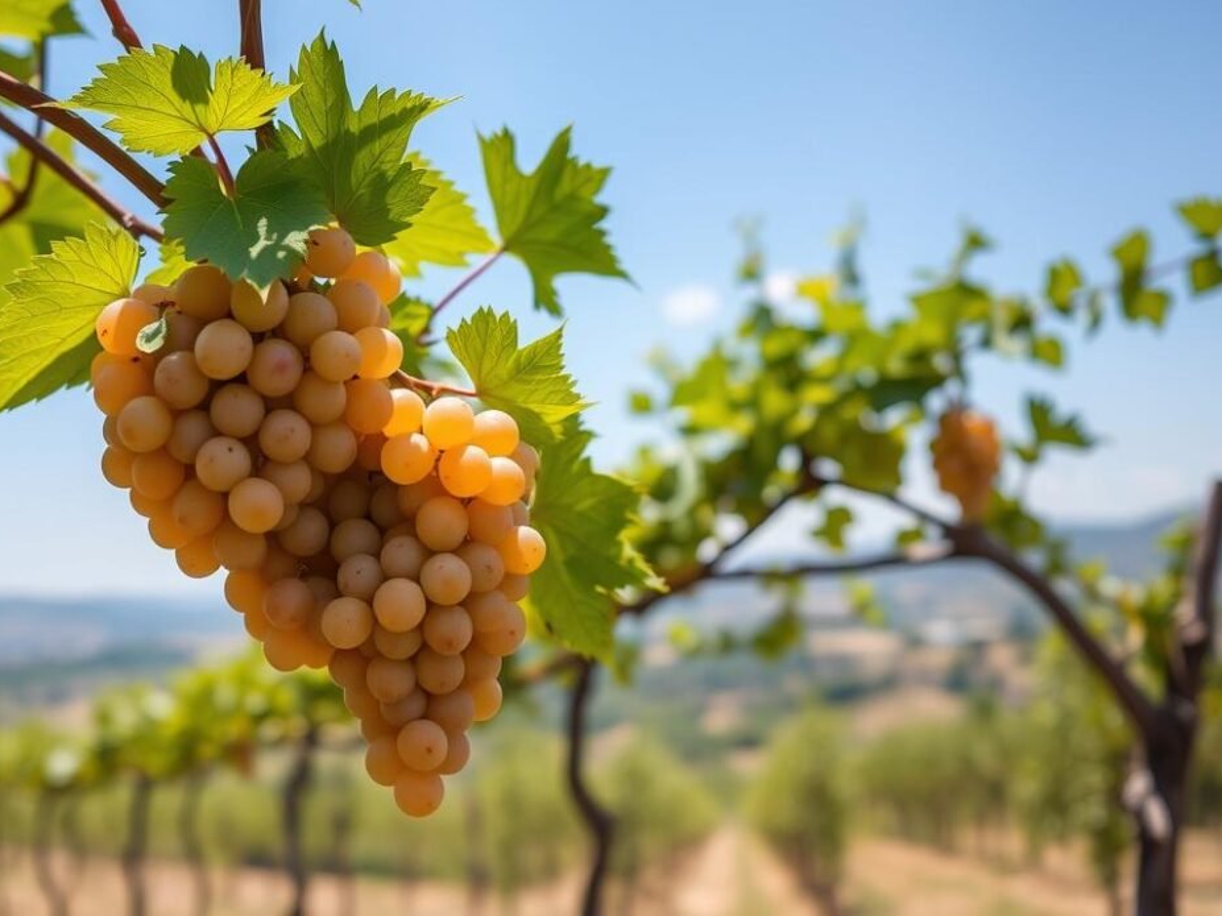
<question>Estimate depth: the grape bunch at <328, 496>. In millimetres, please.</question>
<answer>In camera coordinates, the grape bunch at <328, 496> has a depth of 383 millimetres.</answer>
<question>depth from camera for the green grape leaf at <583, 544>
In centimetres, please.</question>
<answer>Relative to the camera, the green grape leaf at <583, 544> sits at a depth of 46.0 centimetres.</answer>
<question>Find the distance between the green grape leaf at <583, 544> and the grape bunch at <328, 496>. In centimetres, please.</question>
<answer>The vector from the green grape leaf at <583, 544> to the grape bunch at <328, 496> has a length of 11.8 centimetres.</answer>
